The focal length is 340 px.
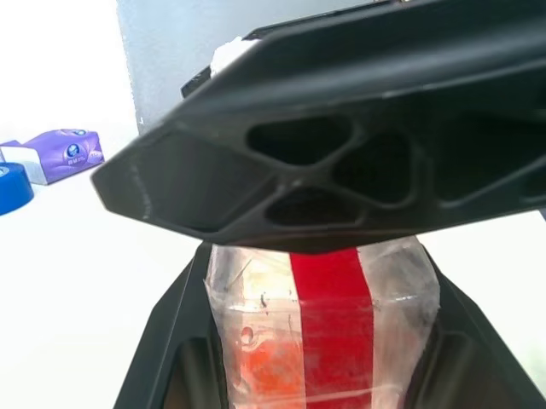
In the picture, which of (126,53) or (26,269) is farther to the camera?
(126,53)

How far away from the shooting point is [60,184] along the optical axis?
0.54m

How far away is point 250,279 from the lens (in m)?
0.06

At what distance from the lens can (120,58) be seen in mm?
715

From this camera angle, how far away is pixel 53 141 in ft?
1.75

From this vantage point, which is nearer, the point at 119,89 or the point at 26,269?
the point at 26,269

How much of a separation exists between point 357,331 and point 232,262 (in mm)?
27

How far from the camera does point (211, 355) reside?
2.34 inches

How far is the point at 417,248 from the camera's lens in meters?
0.07

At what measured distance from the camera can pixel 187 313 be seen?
0.06m

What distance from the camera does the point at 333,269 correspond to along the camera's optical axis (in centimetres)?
6.4

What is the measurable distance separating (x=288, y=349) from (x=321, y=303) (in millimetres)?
12

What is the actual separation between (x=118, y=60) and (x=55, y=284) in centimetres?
57.0

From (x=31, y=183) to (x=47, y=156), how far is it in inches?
2.24

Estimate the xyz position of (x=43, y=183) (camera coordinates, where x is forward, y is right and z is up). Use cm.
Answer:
(52.7, -36.4, 3.6)

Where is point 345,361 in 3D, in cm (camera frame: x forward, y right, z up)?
(6.3, 1.4, -2.9)

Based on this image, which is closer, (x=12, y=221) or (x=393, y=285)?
(x=393, y=285)
